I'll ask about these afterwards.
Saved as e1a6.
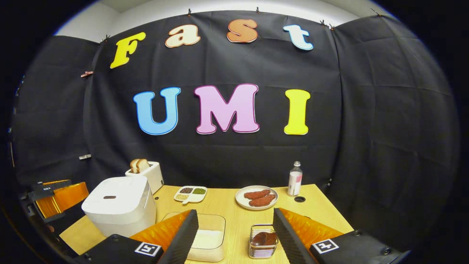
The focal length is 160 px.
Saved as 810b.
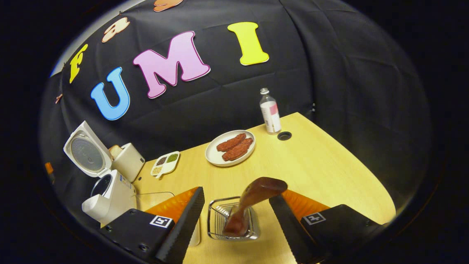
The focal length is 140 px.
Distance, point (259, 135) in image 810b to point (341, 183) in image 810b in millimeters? 374 mm
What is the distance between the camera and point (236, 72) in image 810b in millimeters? 617 mm
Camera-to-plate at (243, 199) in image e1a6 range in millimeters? 666 mm
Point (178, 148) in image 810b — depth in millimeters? 751 mm
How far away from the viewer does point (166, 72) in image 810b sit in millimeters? 541 mm
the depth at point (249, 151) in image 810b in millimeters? 431 mm
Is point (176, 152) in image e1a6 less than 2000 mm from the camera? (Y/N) Y
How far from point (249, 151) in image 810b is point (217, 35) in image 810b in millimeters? 653 mm
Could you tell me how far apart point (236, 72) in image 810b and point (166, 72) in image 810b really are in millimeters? 361 mm
